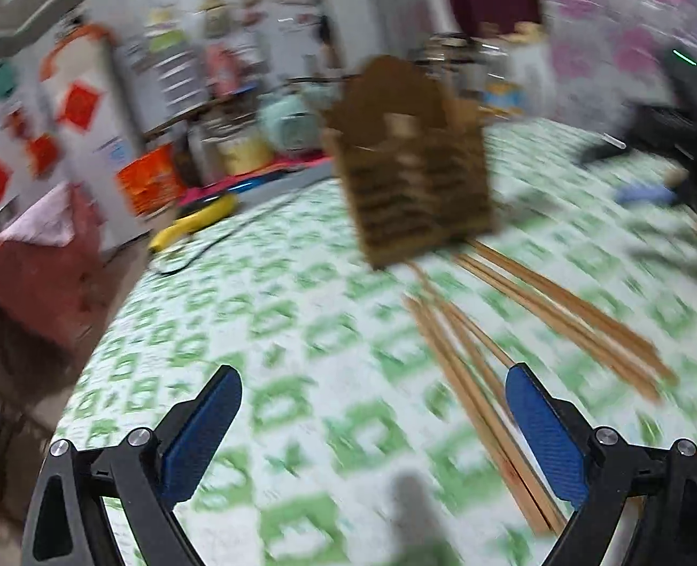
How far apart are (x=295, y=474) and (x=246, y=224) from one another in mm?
466

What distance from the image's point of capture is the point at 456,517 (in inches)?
4.63

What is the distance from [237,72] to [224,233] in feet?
5.833

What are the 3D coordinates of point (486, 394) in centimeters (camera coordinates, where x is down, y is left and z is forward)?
(6.5, -7.8, 16.9)

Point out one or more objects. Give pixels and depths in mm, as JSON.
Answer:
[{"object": "yellow pan", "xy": [196, 227], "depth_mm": 634}, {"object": "loose chopsticks", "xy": [472, 395], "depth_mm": 172}, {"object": "holder", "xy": [410, 168], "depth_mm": 270}]

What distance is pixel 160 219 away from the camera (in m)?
1.737

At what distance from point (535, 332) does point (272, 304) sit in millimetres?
231

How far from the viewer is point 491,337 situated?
20.4 centimetres

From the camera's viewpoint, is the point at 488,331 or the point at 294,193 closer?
the point at 488,331

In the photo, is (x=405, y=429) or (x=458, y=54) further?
(x=458, y=54)

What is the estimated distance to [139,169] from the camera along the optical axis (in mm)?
1607

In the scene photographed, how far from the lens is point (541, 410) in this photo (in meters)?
0.079

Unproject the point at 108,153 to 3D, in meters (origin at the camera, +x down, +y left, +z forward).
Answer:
(-0.908, 1.752, 1.767)

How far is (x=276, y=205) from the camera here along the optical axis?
23.11 inches

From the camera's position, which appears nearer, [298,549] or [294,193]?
[298,549]

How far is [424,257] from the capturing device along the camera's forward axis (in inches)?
12.21

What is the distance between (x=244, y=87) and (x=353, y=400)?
2.157 metres

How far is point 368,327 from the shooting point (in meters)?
0.250
